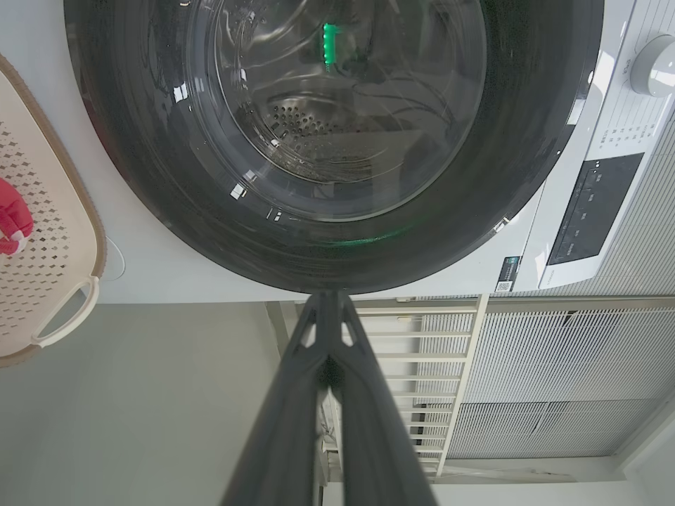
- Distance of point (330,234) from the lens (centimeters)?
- about 46.4 cm
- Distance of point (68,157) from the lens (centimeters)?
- about 39.2 cm
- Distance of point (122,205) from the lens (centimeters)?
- about 43.1 cm
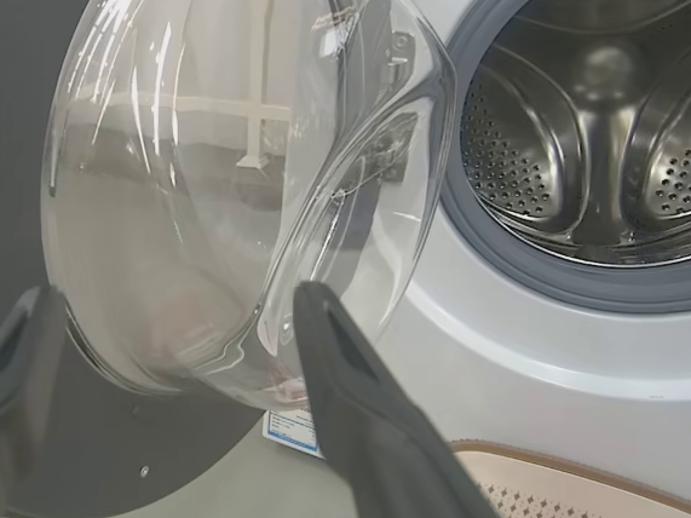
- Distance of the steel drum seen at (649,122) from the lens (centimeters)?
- about 82.6 cm
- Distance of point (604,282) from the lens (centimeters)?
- about 59.9 cm
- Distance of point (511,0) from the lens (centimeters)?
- about 51.9 cm
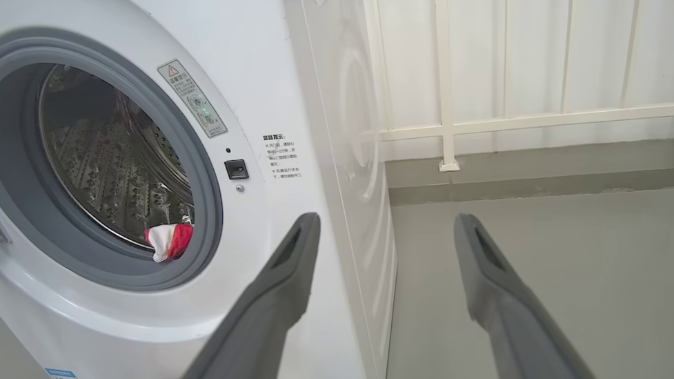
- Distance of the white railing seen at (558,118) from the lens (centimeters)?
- about 109.7 cm
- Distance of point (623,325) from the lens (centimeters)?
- about 58.0 cm
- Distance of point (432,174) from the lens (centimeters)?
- about 122.1 cm
